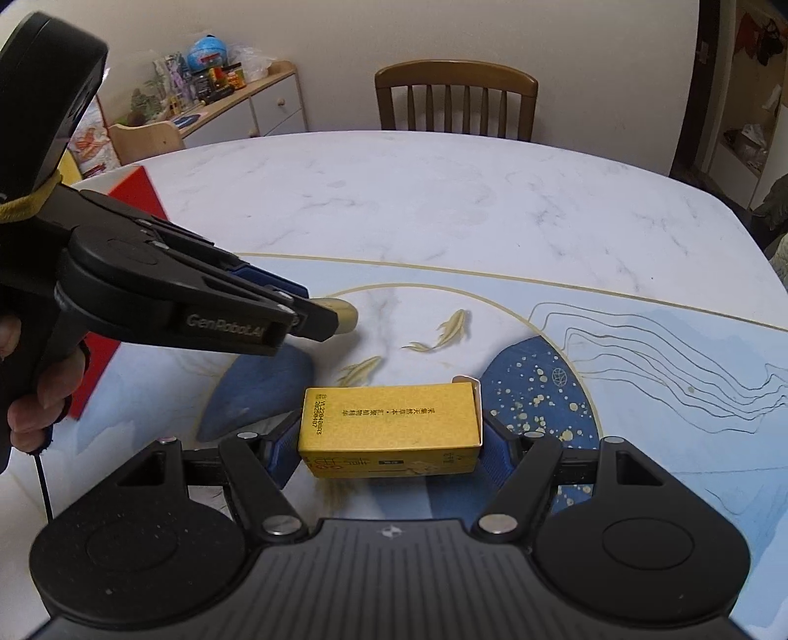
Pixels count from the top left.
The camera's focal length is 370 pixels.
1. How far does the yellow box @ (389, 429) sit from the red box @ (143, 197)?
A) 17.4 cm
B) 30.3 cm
B
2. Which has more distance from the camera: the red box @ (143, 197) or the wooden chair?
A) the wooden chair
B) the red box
A
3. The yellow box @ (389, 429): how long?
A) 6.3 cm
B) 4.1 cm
A
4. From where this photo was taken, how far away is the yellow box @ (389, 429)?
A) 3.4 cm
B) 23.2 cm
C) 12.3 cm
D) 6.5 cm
C
